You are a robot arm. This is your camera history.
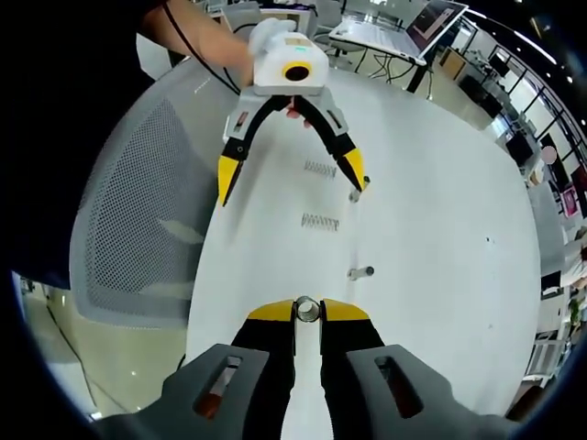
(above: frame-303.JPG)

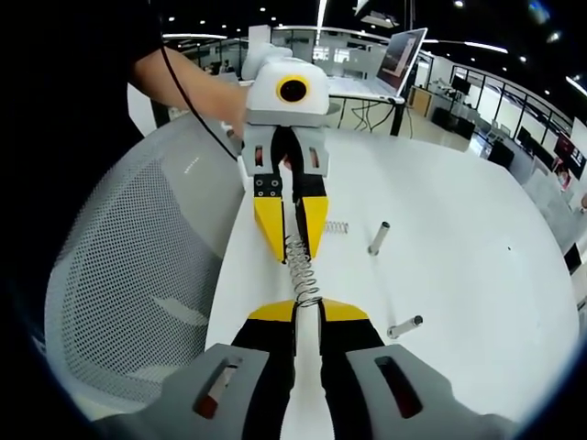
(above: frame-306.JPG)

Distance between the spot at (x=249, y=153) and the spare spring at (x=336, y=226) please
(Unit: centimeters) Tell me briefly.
I'd say 18.1 cm.
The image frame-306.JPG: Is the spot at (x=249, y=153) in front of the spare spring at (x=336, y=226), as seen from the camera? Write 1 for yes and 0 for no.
1
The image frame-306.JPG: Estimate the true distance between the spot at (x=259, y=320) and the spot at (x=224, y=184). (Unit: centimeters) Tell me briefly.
29.2 cm
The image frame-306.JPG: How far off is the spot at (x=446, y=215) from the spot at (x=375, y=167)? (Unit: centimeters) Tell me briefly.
approx 19.8 cm
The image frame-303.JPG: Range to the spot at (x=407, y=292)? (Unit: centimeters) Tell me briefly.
Its depth is about 25.2 cm.
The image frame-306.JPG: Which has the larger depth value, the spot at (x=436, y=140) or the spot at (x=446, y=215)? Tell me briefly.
It's the spot at (x=436, y=140).
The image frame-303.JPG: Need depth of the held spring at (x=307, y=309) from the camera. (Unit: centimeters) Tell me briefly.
The held spring at (x=307, y=309) sits about 11.9 cm away.
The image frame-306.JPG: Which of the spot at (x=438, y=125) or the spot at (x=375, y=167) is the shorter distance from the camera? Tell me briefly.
The spot at (x=375, y=167) is in front.
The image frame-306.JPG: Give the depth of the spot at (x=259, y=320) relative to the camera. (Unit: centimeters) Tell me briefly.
Close to 8.0 cm.
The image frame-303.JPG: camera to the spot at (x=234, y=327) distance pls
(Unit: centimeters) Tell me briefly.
Its depth is about 21.4 cm.
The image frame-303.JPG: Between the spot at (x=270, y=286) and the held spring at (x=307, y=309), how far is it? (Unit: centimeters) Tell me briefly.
About 13.3 cm, straight-line.
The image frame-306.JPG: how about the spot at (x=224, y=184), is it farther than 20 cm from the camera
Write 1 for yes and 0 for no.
1
